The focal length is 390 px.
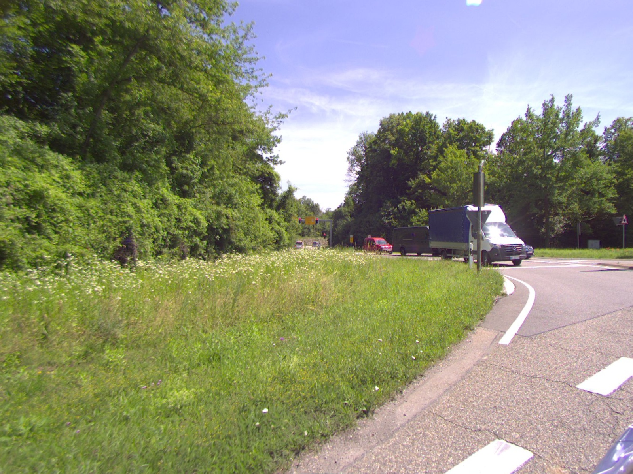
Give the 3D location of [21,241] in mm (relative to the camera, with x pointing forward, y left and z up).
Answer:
(7881, 5814, -75)

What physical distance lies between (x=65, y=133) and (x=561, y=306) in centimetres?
1691

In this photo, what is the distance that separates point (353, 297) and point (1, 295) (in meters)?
6.50

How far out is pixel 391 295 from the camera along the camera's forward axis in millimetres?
9158

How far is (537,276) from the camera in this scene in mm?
13640

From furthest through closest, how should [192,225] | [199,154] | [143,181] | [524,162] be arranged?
[524,162] > [199,154] > [192,225] > [143,181]

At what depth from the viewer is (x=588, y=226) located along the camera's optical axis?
43504 mm

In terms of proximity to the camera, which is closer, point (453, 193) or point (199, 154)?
point (199, 154)

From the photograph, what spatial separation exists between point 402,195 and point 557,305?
198 feet

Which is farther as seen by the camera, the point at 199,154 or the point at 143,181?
the point at 199,154

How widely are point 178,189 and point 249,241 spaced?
6285 millimetres

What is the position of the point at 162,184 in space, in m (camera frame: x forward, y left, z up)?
(13.37, 5.21, 1.71)

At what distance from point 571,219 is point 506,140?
1675cm

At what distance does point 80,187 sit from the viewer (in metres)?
10.6

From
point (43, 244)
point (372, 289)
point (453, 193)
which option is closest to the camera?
point (43, 244)

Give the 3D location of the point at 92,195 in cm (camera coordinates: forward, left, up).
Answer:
(1091, 614, 109)

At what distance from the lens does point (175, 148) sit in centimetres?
1632

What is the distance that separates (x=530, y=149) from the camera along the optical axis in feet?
139

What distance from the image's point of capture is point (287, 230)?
30170 mm

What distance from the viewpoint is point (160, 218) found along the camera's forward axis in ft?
41.5

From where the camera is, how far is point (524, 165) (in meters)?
49.3

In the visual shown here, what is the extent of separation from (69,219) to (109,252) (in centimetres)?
126
